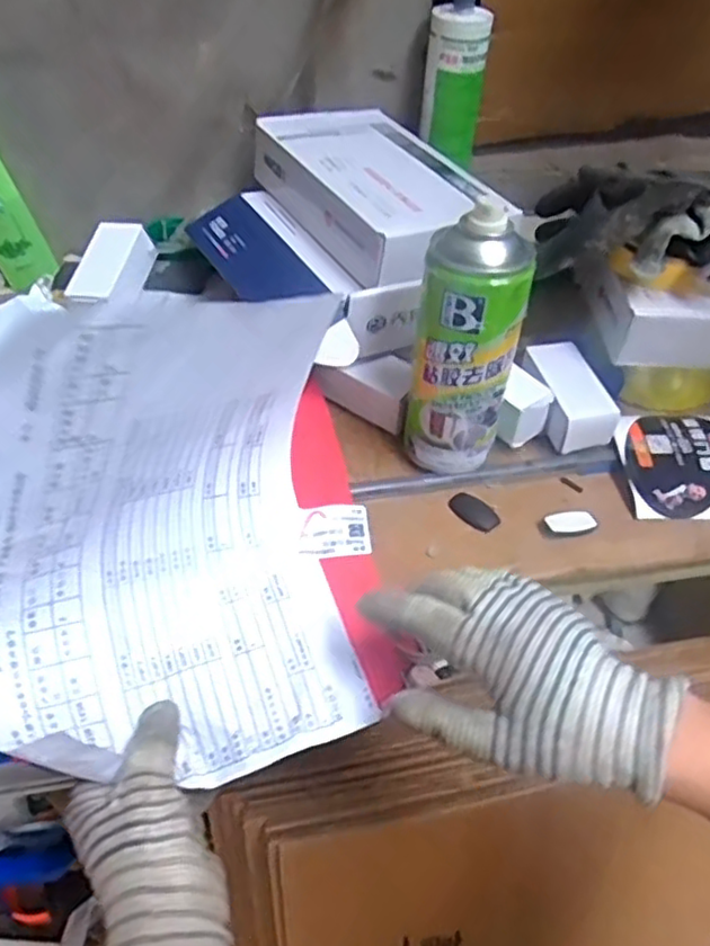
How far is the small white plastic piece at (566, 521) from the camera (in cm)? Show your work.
Opposite edges: (543, 524), (597, 522)
Actual size ≈ 3.8 cm
Size in pixels = sqrt((597 - 543)^2 + (524 - 522)^2) = 54 px
Focal length ≈ 720 px
Distance = focal length * actual size / size in pixels = 720 * 3.8 / 54 = 50.7 cm
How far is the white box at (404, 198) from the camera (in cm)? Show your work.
Opposite edges: (256, 121), (520, 215)
Actual size ≈ 21.8 cm
Size in pixels = sqrt((520 - 256)^2 + (215 - 121)^2) = 280 px
Distance = focal length * actual size / size in pixels = 720 * 21.8 / 280 = 56.1 cm
